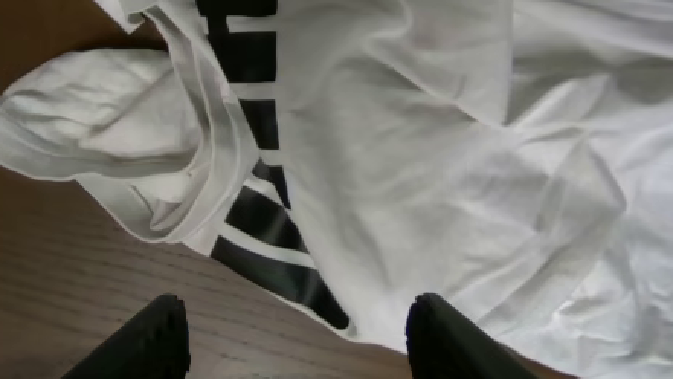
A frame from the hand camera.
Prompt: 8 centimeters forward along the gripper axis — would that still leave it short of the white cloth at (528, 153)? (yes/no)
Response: Yes

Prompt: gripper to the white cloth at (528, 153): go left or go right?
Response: right

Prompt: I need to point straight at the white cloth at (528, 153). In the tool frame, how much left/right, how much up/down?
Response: Right by 12.2 centimeters; down by 4.8 centimeters

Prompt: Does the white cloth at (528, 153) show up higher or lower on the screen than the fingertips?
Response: Higher

